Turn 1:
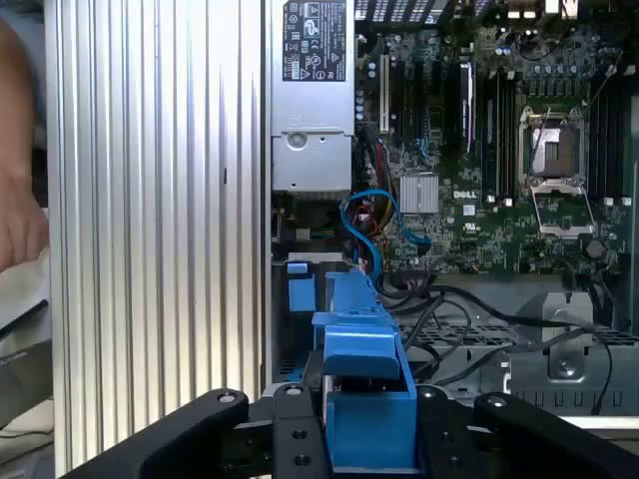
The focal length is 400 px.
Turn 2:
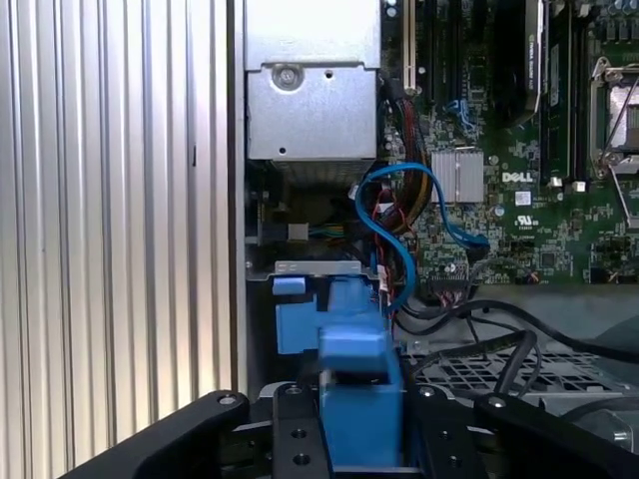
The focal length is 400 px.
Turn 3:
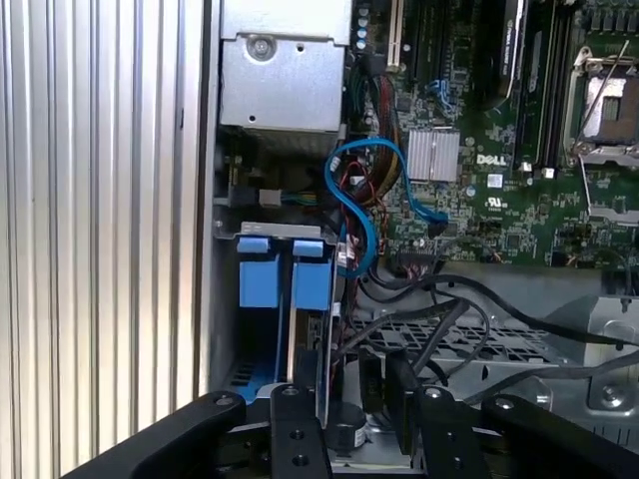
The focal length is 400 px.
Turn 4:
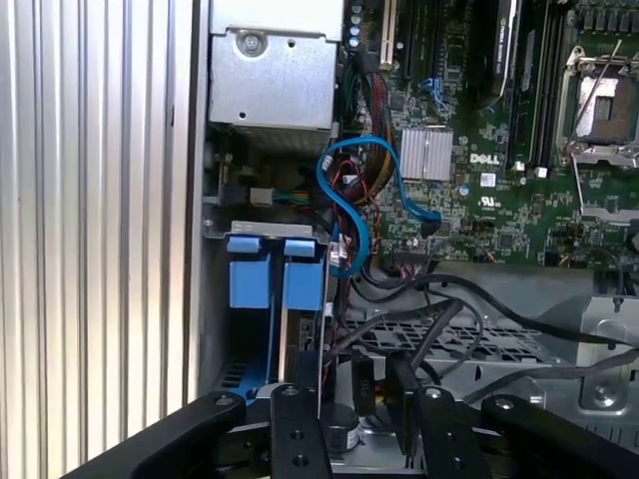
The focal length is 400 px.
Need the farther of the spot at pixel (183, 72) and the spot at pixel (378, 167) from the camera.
spot at pixel (183, 72)
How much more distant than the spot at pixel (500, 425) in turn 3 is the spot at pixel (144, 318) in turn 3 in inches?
10.8
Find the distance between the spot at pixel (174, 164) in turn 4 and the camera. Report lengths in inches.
14.1
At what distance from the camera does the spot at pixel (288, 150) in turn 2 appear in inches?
7.5
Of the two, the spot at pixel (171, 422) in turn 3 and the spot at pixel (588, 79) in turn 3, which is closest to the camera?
spot at pixel (171, 422) in turn 3
